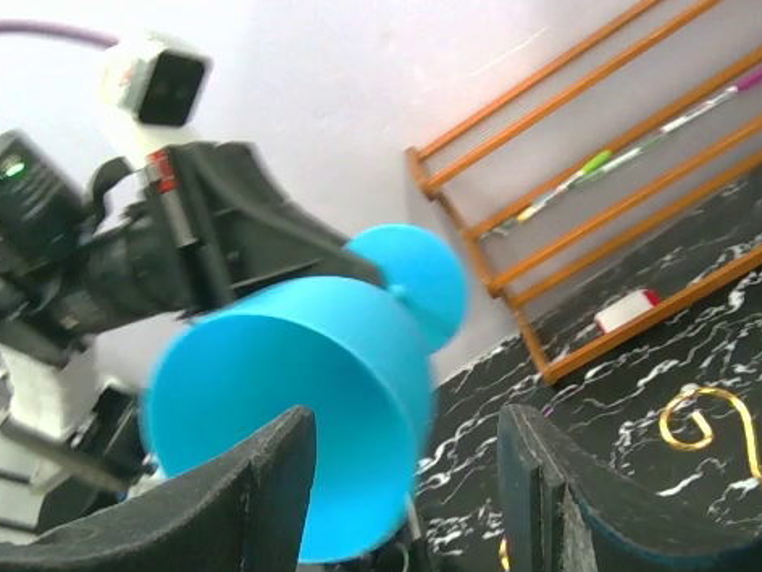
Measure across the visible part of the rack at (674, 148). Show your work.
True span ≈ 33.3 cm
Opposite edges: (598, 31), (752, 268)
Span in pixels = sqrt((752 - 598)^2 + (268 - 31)^2) = 283 px
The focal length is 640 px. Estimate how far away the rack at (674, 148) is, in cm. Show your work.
Depth = focal length * true span / span in pixels = 640 * 33.3 / 283 = 75.3 cm
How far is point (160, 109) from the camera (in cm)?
33.8
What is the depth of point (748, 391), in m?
0.669
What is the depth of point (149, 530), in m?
0.073
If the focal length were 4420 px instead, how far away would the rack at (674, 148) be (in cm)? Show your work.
Depth = focal length * true span / span in pixels = 4420 * 33.3 / 283 = 520.1 cm
